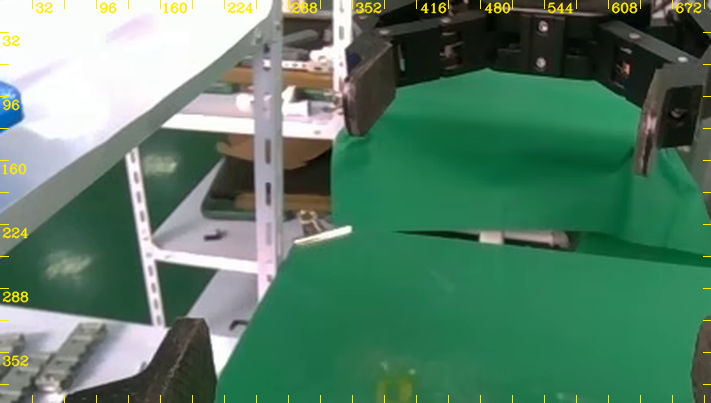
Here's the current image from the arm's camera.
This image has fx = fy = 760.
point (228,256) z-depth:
1.90 m
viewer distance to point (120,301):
2.23 m
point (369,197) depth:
1.54 m
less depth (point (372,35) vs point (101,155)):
point (372,35)
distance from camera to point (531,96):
1.52 m
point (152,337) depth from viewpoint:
0.94 m
